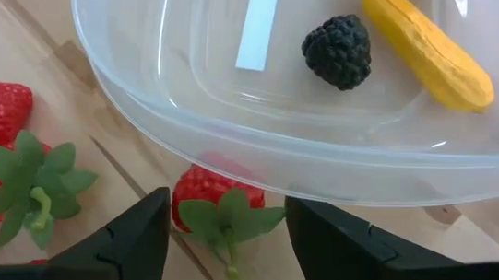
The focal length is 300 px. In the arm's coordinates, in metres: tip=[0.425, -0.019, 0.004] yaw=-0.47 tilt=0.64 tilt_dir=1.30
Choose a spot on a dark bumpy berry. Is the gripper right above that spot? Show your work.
Dark bumpy berry: pixel (336, 44)
Going straight down, the gripper lands at: (236, 200)
Gap right in the image ≈ 0.037 m
Gap up in the image ≈ 0.053 m
Image right, in the arm's axes = (cos(yaw), sin(yaw)) = (cos(-0.47), sin(-0.47)) = (0.892, -0.453)
Image up, in the arm's axes = (-sin(yaw), cos(yaw)) = (0.453, 0.892)
Move = gap right * image right + gap up * image up = 0.037 * (0.892, -0.453) + 0.053 * (0.453, 0.892) = (0.057, 0.031) m
Goal = tip + move = (0.425, -0.019) + (0.057, 0.031) = (0.482, 0.012) m
Distance to move = sqrt(0.057^2 + 0.031^2) = 0.065 m
Lined up (within 0.02 m)? 0.065 >= 0.02, so no
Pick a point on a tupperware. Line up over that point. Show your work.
Tupperware: pixel (164, 70)
Going straight down, the gripper lands at: (236, 200)
Gap right in the image ≈ -0.031 m
Gap up in the image ≈ 0.059 m
Image right, in the arm's axes = (cos(yaw), sin(yaw)) = (cos(-0.47), sin(-0.47)) = (0.892, -0.453)
Image up, in the arm's axes = (-sin(yaw), cos(yaw)) = (0.453, 0.892)
Move = gap right * image right + gap up * image up = -0.031 * (0.892, -0.453) + 0.059 * (0.453, 0.892) = (-0.001, 0.067) m
Goal = tip + move = (0.425, -0.019) + (-0.001, 0.067) = (0.424, 0.048) m
Distance to move = sqrt((-0.001)^2 + 0.067^2) = 0.067 m
Lined up before the move (within 0.02 m)? 0.067 >= 0.02, so no
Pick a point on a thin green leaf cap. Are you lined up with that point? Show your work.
Thin green leaf cap: pixel (35, 197)
Going straight down, the gripper lands at: (236, 200)
Gap right in the image ≈ -0.068 m
Gap up in the image ≈ 0.000 m
Image right, in the arm's axes = (cos(yaw), sin(yaw)) = (cos(-0.47), sin(-0.47)) = (0.892, -0.453)
Image up, in the arm's axes = (-sin(yaw), cos(yaw)) = (0.453, 0.892)
Move = gap right * image right + gap up * image up = -0.068 * (0.892, -0.453) + 0.000 * (0.453, 0.892) = (-0.061, 0.031) m
Goal = tip + move = (0.425, -0.019) + (-0.061, 0.031) = (0.364, 0.012) m
Distance to move = sqrt((-0.061)^2 + 0.031^2) = 0.068 m
Lined up (within 0.02 m)? 0.068 >= 0.02, so no
